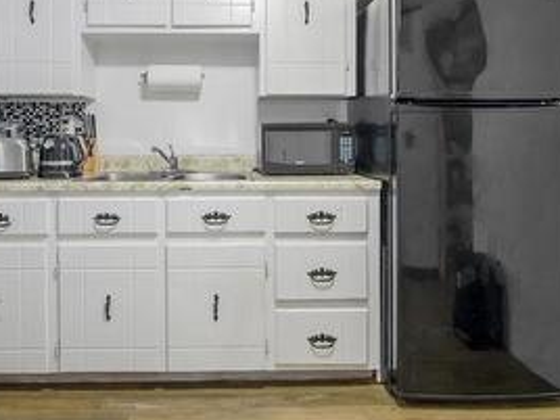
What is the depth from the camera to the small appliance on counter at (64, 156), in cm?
282.4
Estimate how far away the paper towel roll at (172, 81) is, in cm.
310.9
